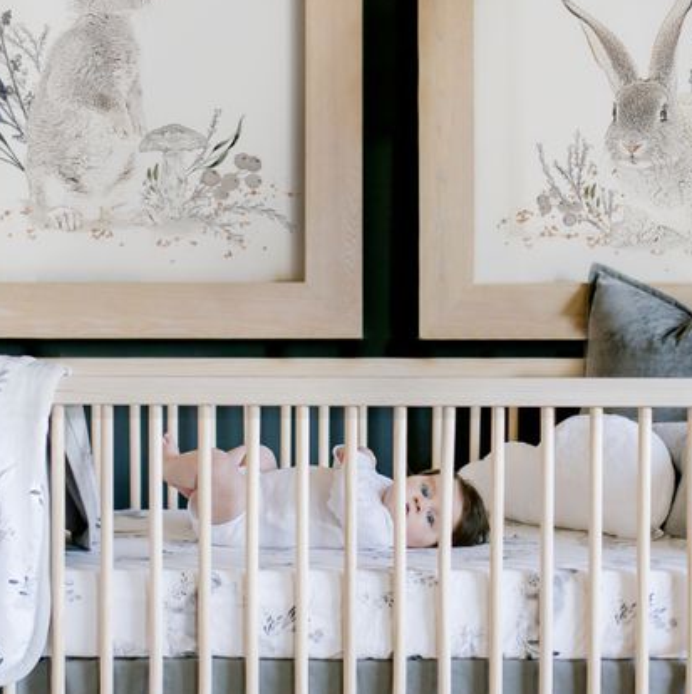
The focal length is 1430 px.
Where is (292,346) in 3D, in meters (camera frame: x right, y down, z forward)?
(-0.09, 0.00, 2.44)

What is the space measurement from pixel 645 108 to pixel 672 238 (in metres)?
0.22

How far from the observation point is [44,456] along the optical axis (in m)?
1.73

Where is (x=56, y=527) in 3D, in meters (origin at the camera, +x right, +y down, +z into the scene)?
(-0.35, 0.22, 1.74)

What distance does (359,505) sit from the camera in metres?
1.92

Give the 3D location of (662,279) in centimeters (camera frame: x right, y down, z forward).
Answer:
(53, -11, 237)

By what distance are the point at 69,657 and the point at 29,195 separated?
0.93 m

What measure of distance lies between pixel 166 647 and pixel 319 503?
31 centimetres

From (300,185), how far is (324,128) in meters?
0.10

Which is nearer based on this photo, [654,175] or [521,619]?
[521,619]

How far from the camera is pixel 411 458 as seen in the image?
245 cm

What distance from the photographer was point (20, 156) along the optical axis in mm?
2411

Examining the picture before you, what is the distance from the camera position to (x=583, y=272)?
7.83ft

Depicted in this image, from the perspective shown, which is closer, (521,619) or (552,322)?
(521,619)

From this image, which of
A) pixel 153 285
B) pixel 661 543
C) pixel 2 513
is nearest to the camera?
pixel 2 513

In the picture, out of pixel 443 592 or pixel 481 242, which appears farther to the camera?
pixel 481 242

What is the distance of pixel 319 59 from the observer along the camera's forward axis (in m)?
2.36

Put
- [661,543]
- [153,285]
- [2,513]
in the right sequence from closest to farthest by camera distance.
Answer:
1. [2,513]
2. [661,543]
3. [153,285]

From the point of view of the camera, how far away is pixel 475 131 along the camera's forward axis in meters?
2.38

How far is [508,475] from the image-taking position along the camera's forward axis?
2194 millimetres

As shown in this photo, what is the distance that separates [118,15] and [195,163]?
0.27 m

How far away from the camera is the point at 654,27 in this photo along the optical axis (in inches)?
93.2

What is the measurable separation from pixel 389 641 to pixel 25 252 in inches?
40.4
